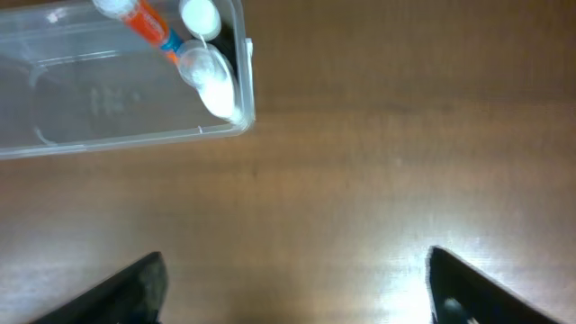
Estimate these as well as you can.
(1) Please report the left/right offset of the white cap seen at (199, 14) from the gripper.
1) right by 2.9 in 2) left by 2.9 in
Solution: 2
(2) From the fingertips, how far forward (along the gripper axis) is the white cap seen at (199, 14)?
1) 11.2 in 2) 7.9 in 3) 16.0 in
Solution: 2
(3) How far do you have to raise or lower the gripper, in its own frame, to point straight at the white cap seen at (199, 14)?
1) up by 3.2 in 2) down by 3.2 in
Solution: 1
